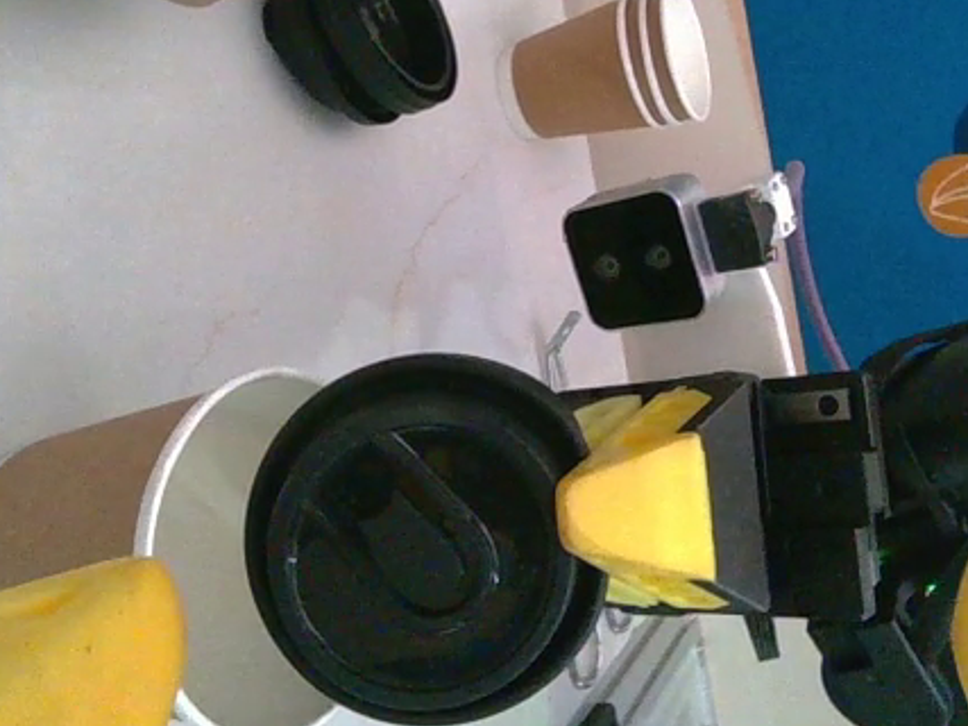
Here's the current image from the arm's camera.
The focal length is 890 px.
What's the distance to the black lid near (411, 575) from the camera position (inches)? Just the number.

7.9

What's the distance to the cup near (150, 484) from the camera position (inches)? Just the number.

7.3

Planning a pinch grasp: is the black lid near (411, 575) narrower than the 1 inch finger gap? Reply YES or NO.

NO

